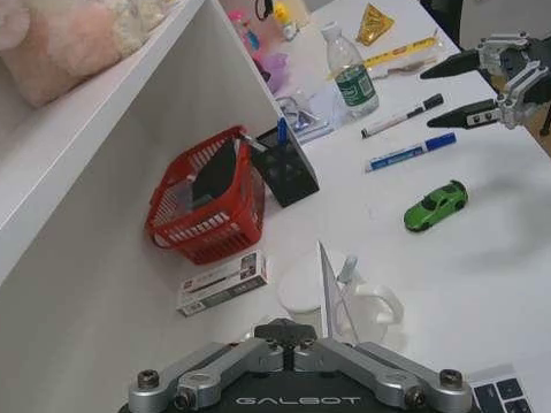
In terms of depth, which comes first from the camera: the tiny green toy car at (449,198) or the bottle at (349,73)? The tiny green toy car, by the look of it.
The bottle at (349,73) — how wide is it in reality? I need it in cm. 5.7 centimetres or so.
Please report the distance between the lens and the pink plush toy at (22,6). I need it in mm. It's 489 millimetres away.
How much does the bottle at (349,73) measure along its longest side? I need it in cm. I'd guess 17.5 centimetres.
